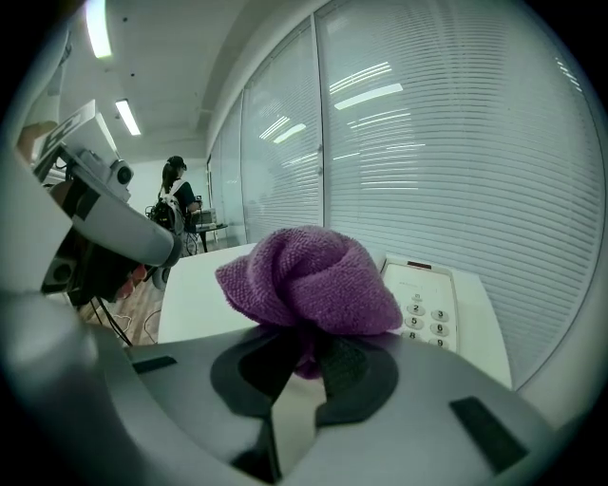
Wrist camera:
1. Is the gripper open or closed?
Closed on the cloth
2. In the actual world, point (187, 161) is how far from point (209, 269)? Use centimetres. Answer in JSON.
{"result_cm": 455.3}
3. I need the actual distance from point (221, 308) to point (351, 248), not the on-screen one. Use centimetres. Answer in JSON.
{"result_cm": 25.2}
4. How distant is the telephone at pixel (429, 303) from point (245, 171)? Use centimetres. Answer in JSON.
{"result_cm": 157.9}
5. The telephone at pixel (429, 303) — depth? Use centimetres. Answer in JSON.
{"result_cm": 14.0}
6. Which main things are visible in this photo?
Purple cloth, keypad device, white table, blinds, robotic equipment, person
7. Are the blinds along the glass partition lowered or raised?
The blinds are lowered.
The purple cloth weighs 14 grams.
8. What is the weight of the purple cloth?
The purple cloth weighs 14 grams.
